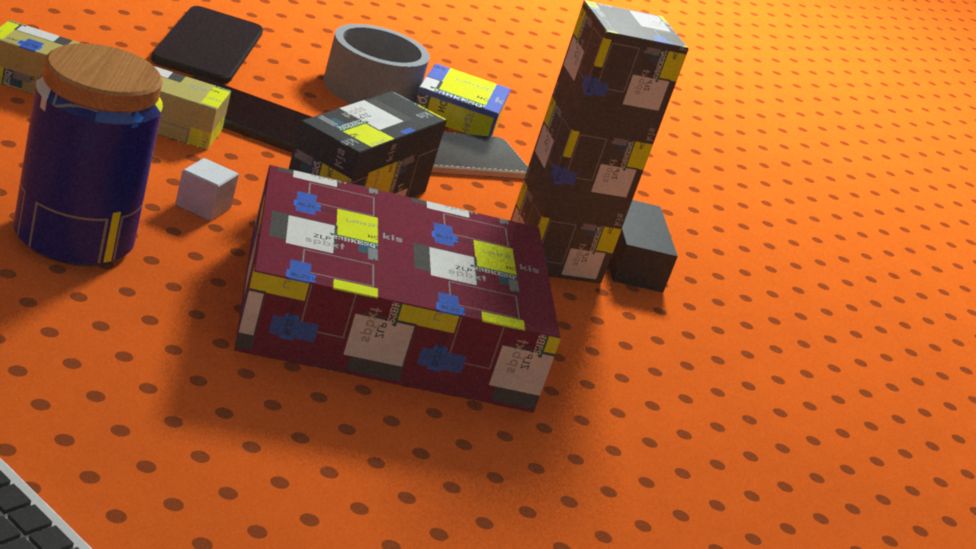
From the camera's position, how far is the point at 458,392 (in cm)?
103.8

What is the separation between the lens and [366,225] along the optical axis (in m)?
1.080

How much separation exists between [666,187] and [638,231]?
0.204 m

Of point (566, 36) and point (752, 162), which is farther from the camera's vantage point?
point (566, 36)

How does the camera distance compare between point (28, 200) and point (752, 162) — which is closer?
point (28, 200)

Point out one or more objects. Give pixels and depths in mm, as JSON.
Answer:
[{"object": "jar", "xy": [88, 154], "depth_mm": 998}]

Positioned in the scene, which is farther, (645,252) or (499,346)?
(645,252)

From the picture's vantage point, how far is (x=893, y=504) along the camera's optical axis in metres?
1.083

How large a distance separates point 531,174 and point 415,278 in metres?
0.234

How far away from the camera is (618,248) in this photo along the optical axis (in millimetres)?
1264

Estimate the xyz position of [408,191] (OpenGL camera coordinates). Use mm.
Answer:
(-66, 69, -1272)

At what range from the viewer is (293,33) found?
1530 millimetres

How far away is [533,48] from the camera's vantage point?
5.564 feet

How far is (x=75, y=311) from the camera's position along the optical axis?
0.998 metres

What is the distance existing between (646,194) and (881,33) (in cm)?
88.7

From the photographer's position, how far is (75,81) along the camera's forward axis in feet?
3.220

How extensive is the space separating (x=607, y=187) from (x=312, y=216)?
25.4cm

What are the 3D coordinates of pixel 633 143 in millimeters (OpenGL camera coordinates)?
(112, 101, -1184)
